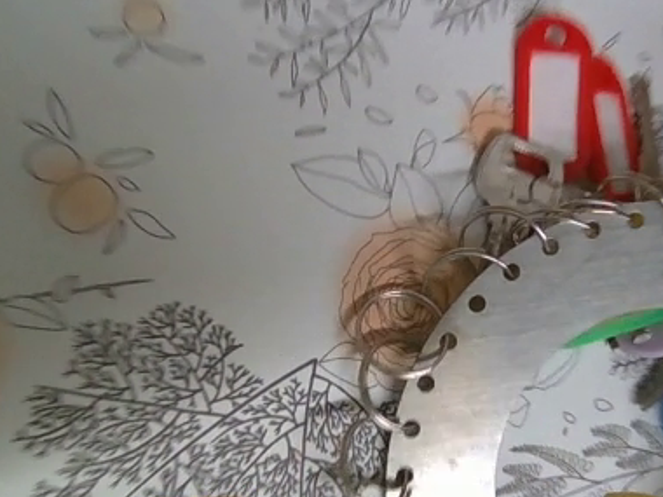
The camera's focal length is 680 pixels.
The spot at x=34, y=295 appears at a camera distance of 141 mm.
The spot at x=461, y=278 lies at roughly 176 mm from the camera.
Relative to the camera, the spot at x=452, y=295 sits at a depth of 175 mm.
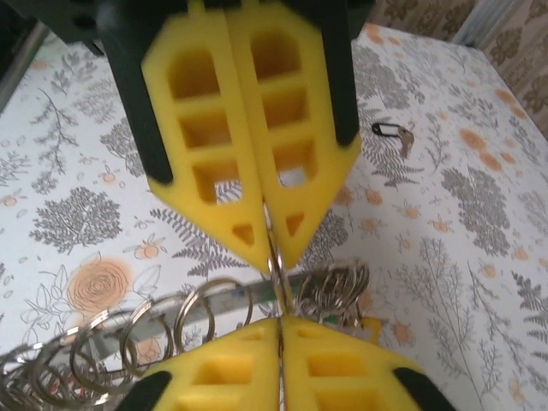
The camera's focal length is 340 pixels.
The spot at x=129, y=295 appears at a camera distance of 239 mm.
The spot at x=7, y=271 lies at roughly 228 mm from the camera.
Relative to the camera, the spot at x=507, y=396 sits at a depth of 267 mm.
